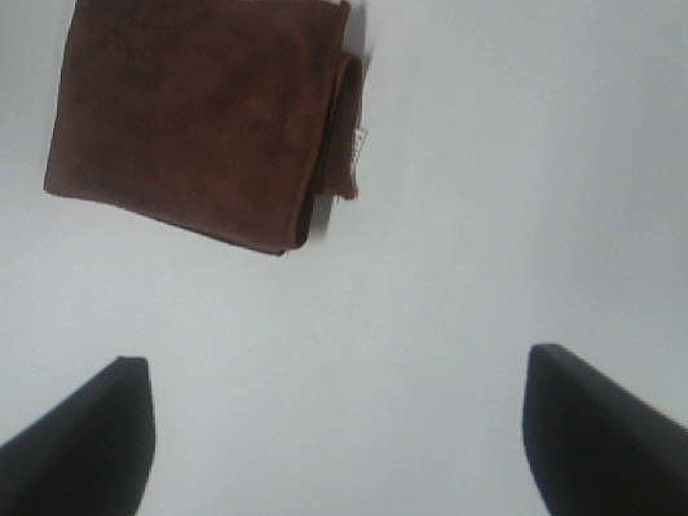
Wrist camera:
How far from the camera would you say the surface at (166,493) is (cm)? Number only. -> 40.1
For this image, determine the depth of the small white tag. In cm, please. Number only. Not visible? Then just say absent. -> 34.1
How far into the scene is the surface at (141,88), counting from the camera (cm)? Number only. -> 36.9
